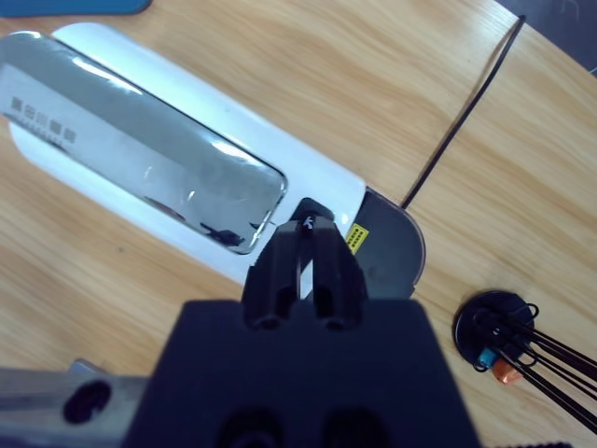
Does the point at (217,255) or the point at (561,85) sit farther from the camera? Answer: That would be the point at (561,85).
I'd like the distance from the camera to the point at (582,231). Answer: It's 36.8 centimeters away.
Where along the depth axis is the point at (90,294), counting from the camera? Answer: Looks like 37.2 centimeters.
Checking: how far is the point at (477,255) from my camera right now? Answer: I'd say 37.0 centimeters.
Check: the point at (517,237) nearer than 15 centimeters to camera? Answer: No
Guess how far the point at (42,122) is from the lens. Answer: Close to 14.0 centimeters.
